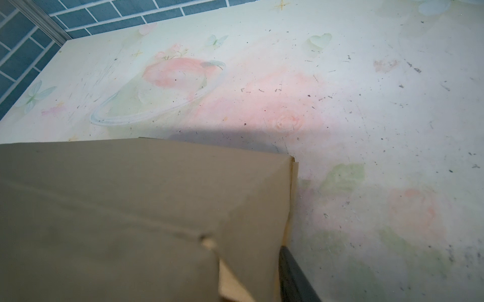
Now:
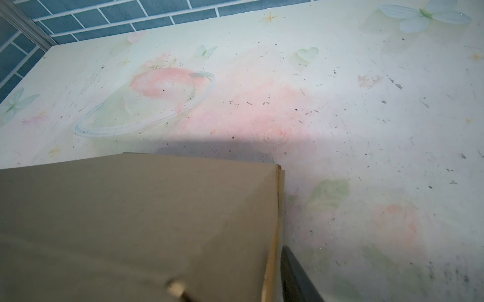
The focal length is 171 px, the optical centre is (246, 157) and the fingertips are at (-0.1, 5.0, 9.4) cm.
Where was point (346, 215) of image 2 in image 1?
[361, 199]
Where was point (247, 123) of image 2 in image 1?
[259, 110]
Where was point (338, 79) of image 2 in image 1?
[353, 65]
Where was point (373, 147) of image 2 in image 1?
[390, 132]
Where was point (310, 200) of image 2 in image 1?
[324, 184]
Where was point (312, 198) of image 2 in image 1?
[326, 182]
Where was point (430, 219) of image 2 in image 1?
[450, 203]
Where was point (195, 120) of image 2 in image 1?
[207, 108]
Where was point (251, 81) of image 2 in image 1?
[263, 69]
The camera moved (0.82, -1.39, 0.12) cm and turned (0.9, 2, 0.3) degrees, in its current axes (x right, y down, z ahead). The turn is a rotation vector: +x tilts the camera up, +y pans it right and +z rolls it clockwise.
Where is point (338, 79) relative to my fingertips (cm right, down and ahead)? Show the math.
Same point in image 1: (353, 65)
Lens distortion: small
Without the rotation = (353, 65) rotated by (-0.9, -2, -0.3) degrees = (344, 70)
Parallax in y = 70 − 79 = -9 px, too small to triangulate
Estimated depth ≈ 24.9 cm
Right of the camera ≈ 13.5 cm
Down from the camera ≈ -10.7 cm
From the fingertips = (right, down, depth) − fingertips = (13.5, -10.7, 24.9) − (-0.1, 5.0, 9.4) = (13.6, -15.7, 15.5) cm
Between the fingers? no
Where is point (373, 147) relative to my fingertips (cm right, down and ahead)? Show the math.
Same point in image 1: (390, 132)
Lens distortion: small
Without the rotation = (390, 132) rotated by (-0.9, -2, -0.3) degrees = (380, 135)
Parallax in y = 135 − 147 = -12 px
Pixels from centre = 135 − 157 = -22 px
Depth = (focal length × move down − pixels from centre × move ahead) ÷ parallax = (171 × (-1.39) − (-22) × 0.12) ÷ (-12) = (-237.69 − (-2.64)) ÷ (-12) = -235.05 ÷ (-12) = 19.6 cm
Right of the camera = (x − centre x) × depth ÷ focal length = (373 − 246) × 19.6 ÷ 171 = 14.6 cm
Down from the camera = (y − centre y) × depth ÷ focal length = (147 − 157) × 19.6 ÷ 171 = -1.1 cm
From the fingertips = (right, down, depth) − fingertips = (14.6, -1.1, 19.6) − (-0.1, 5.0, 9.4) = (14.7, -6.1, 10.2) cm
Between the fingers? no
